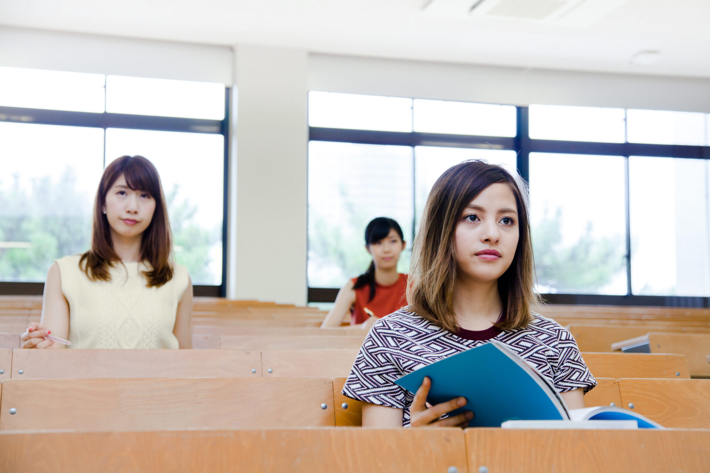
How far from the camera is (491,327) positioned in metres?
1.32

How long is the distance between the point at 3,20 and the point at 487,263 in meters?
6.23

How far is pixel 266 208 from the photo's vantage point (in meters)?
6.50

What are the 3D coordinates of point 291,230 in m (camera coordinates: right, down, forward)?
(-0.65, -0.06, 6.54)

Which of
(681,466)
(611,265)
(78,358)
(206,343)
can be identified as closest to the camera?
(681,466)

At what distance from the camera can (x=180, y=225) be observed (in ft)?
21.7

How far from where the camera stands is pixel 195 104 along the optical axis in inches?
264

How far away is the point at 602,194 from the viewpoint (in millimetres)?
7578

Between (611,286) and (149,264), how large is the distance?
6.63 metres

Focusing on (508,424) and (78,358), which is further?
(78,358)

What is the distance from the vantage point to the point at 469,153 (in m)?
7.30

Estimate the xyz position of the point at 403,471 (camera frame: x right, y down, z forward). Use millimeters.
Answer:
(61, 293, 790)

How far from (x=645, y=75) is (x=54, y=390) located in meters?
7.78

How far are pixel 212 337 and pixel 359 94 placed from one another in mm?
4988

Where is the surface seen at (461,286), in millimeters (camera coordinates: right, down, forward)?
(231, 108, 1371)

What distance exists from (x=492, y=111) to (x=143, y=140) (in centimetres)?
391

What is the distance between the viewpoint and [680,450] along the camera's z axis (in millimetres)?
825

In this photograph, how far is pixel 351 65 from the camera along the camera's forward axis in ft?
22.6

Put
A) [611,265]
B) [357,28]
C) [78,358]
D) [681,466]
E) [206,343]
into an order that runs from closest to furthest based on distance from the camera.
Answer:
[681,466] < [78,358] < [206,343] < [357,28] < [611,265]

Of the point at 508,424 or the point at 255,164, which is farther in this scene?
the point at 255,164

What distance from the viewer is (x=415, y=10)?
18.7 ft

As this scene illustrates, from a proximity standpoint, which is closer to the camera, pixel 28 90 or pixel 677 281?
pixel 28 90

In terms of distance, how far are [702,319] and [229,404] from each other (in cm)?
453
